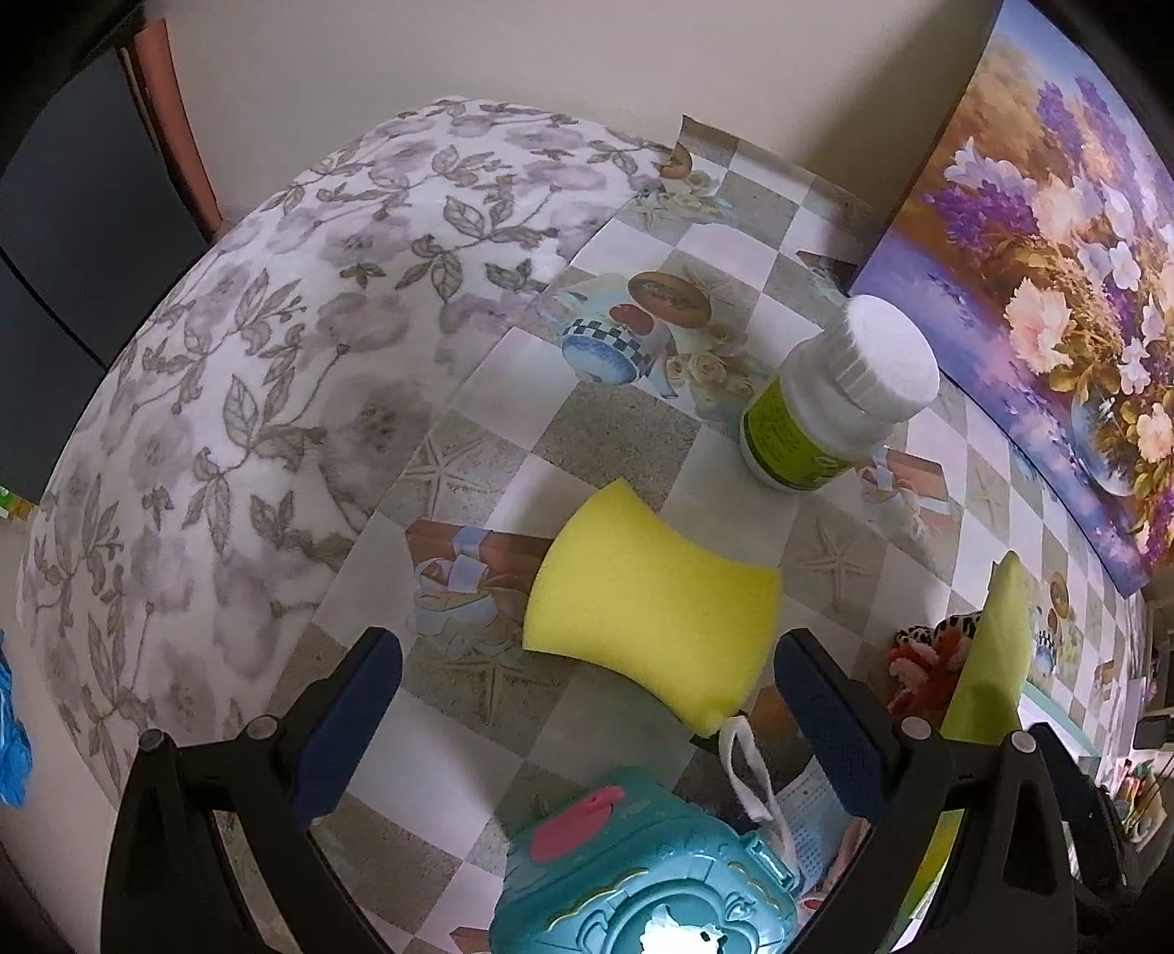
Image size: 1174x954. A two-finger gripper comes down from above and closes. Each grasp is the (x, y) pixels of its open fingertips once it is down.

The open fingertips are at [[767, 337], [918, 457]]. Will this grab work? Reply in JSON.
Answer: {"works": true}

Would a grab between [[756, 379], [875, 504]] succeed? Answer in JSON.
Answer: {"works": false, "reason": "misses"}

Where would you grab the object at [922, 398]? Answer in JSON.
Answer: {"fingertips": [[792, 318], [905, 454]]}

